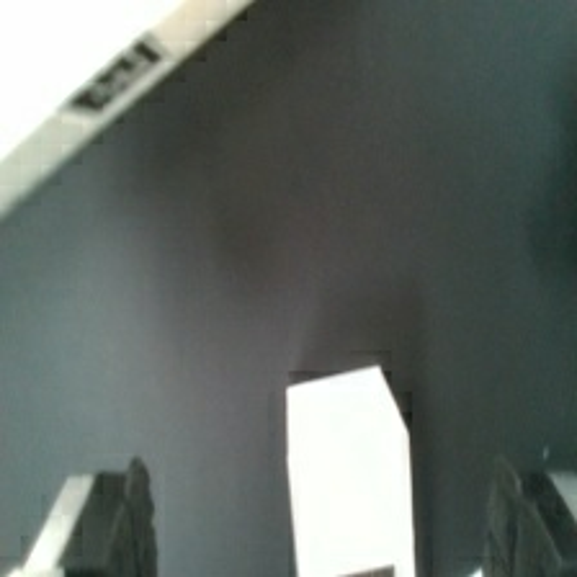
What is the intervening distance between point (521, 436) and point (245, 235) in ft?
0.320

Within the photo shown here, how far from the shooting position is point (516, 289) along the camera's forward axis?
0.424 ft

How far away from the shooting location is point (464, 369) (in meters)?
0.132

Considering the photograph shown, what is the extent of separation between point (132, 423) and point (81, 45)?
0.229 feet

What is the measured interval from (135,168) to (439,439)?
107 mm

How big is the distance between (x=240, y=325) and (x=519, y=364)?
90mm

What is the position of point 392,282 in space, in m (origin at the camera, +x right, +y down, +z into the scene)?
(0.032, 0.000, 0.128)

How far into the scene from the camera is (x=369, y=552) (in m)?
0.105

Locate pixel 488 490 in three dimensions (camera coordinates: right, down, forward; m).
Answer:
(0.065, 0.039, 0.136)

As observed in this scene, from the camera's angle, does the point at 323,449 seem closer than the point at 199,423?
Yes

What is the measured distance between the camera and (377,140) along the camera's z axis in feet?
0.403

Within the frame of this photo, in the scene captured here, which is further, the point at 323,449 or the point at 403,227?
the point at 403,227

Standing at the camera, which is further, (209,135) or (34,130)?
(209,135)

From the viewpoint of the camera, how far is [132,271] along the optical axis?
12.6 cm

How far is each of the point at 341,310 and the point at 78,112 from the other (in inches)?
3.13

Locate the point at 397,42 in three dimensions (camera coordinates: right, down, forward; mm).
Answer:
(31, -40, 120)

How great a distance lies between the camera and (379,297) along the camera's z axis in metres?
0.128

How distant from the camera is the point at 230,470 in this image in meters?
0.134

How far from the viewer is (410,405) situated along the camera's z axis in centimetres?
13.3

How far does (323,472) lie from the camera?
0.334 ft

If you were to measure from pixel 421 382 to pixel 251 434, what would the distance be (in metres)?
0.056
